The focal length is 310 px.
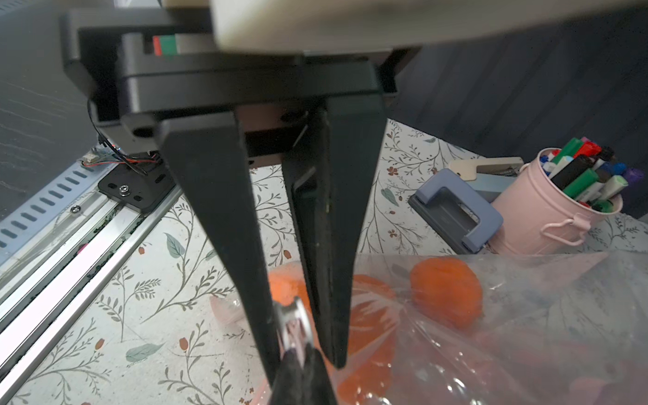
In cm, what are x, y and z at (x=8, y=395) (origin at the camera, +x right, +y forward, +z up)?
(-24.6, 23.4, -14.0)

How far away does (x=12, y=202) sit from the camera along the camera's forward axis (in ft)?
1.03

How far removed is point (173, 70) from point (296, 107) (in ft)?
0.11

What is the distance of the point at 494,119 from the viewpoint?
1.833 ft

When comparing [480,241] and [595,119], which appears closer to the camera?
[480,241]

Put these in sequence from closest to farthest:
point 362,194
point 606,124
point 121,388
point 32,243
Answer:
point 362,194
point 121,388
point 32,243
point 606,124

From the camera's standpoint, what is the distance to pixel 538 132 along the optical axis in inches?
21.61

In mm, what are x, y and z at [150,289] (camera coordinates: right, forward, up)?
(-173, 302, -80)

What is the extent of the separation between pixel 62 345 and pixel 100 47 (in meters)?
0.29

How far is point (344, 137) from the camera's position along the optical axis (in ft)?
0.30

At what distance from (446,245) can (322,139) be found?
0.38 metres

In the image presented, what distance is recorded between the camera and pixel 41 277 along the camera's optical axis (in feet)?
0.93

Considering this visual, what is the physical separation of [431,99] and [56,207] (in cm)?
57.5

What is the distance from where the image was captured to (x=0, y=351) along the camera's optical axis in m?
0.25

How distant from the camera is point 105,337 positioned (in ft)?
0.89

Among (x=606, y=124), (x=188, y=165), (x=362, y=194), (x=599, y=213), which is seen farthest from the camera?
(x=606, y=124)

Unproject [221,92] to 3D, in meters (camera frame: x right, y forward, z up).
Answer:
(-0.027, 0.078, 0.027)

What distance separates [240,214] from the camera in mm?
87

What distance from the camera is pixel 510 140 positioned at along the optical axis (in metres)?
0.57

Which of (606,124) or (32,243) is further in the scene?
(606,124)

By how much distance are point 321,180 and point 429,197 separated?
0.36 metres

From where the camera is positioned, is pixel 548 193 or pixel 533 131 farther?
pixel 533 131

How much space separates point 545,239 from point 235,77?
43.3 cm
